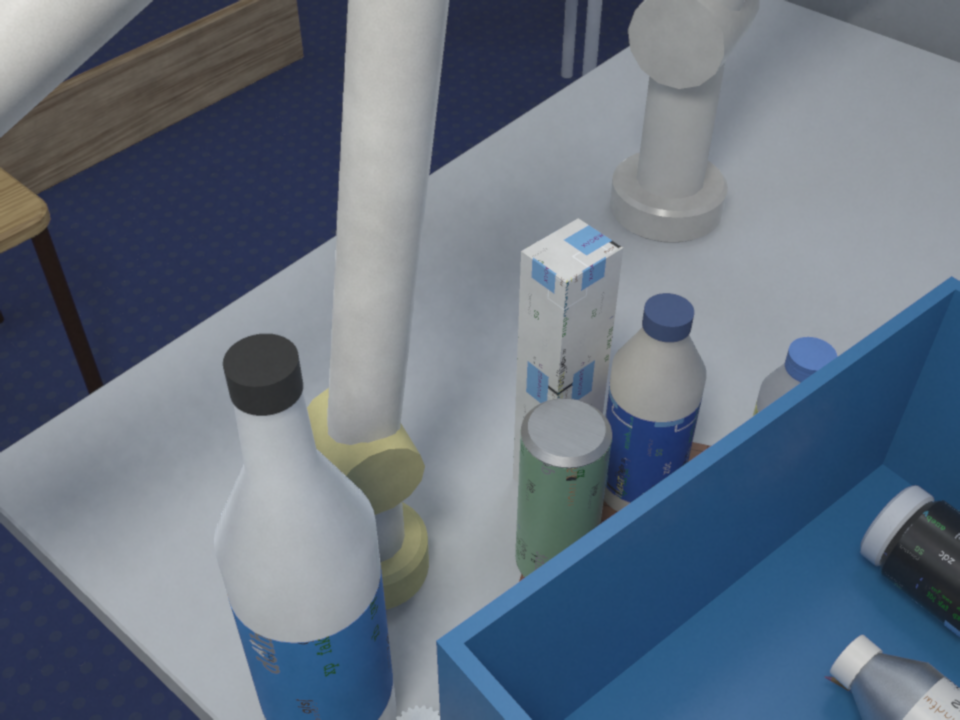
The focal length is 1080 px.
How far back from the lens is pixel (x=3, y=595)? Reply in plain English.
Answer: From the lens, pixel (x=3, y=595) is about 165.4cm away.
How far is pixel (x=580, y=543) from me, looking through this camera? Reply in plain English.
Answer: Along the camera's viewing axis, pixel (x=580, y=543) is 52.4cm out.
I want to know how far pixel (x=353, y=492) is from the camera. Reply in plain English.
Answer: In camera coordinates, pixel (x=353, y=492) has a depth of 50.2cm.
Work out how far the jar at (x=919, y=552) is from the can at (x=559, y=478). Reply in plain English.
Answer: The jar at (x=919, y=552) and the can at (x=559, y=478) sit about 23.2cm from each other.
Looking at this photo, what's the depth of the jar at (x=919, y=552)? Reply in plain English.
Answer: The camera's distance to the jar at (x=919, y=552) comes out to 65.9cm.
What's the front-to-back distance from the can at (x=559, y=478) to pixel (x=900, y=433), relative to the camera? Reply in plain English.
Answer: Behind the can at (x=559, y=478), at a greater camera distance, sits pixel (x=900, y=433), by 13.0cm.
Depth estimate for the bottle at (x=653, y=400), please. Reply in plain English.
Answer: The bottle at (x=653, y=400) appears at a camera distance of 66.2cm.
